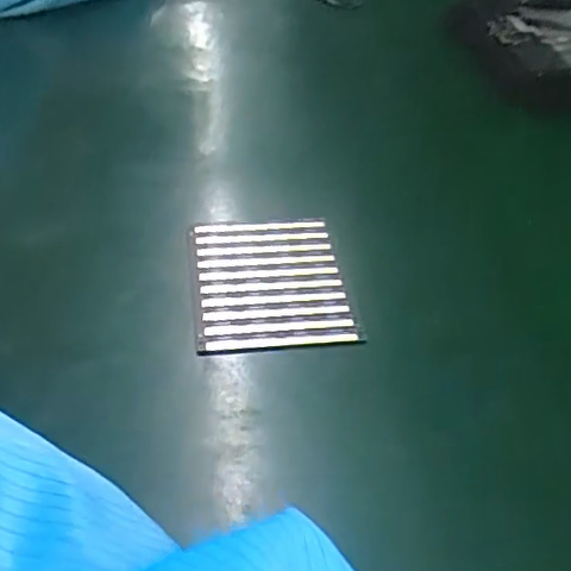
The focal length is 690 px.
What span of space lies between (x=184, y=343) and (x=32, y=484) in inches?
5.69

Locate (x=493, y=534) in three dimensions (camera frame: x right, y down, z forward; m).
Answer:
(0.089, 0.107, 0.297)

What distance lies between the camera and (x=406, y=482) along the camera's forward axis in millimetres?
310

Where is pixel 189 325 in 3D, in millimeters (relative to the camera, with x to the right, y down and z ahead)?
(-51, 21, 361)

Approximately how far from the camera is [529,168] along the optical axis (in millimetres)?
635

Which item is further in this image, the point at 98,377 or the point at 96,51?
the point at 96,51

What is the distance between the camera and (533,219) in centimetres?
67.8

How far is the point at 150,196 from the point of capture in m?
0.444

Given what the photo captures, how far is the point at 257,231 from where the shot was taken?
1.323 feet

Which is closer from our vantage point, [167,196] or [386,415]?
[386,415]

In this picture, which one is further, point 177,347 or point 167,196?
point 167,196

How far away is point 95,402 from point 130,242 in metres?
0.109

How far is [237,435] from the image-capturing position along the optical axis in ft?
1.041

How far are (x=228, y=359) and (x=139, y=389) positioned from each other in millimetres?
47

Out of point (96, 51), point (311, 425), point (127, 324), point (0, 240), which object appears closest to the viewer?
point (311, 425)

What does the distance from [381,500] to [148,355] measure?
137mm

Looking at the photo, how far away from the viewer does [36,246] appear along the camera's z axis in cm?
42.3

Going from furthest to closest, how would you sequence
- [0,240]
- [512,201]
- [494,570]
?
[512,201] → [0,240] → [494,570]

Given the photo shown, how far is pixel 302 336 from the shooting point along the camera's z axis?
35.9 centimetres

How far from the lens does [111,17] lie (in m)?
0.630

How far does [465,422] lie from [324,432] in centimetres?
6.8

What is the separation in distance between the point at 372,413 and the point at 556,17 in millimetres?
513

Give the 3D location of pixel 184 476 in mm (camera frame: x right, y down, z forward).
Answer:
(-45, 86, 306)
